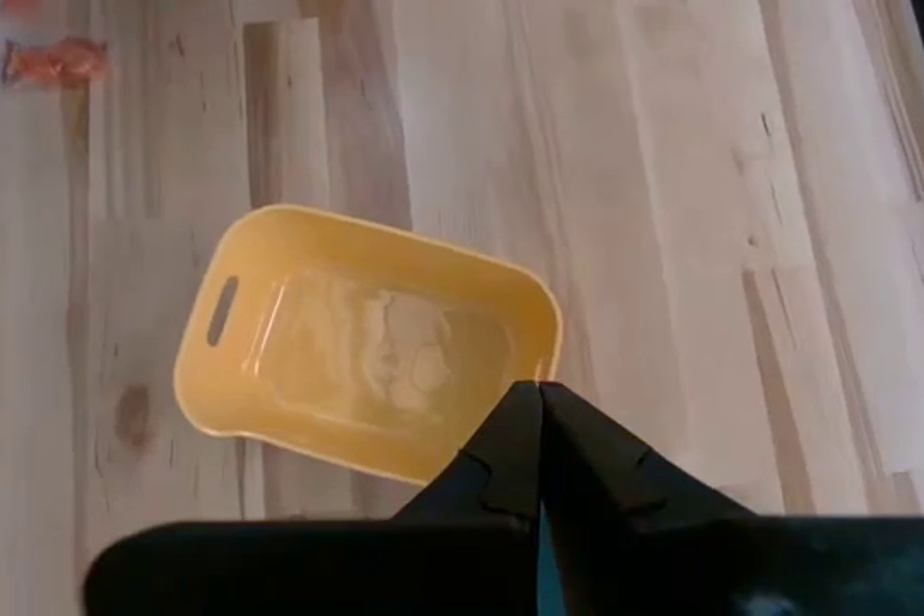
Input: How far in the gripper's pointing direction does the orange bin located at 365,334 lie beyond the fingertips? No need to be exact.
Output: Close to 17 centimetres.
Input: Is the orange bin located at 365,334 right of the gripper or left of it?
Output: The orange bin located at 365,334? left.
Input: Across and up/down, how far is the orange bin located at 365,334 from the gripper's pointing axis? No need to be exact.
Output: It's 8 centimetres left and 6 centimetres down.
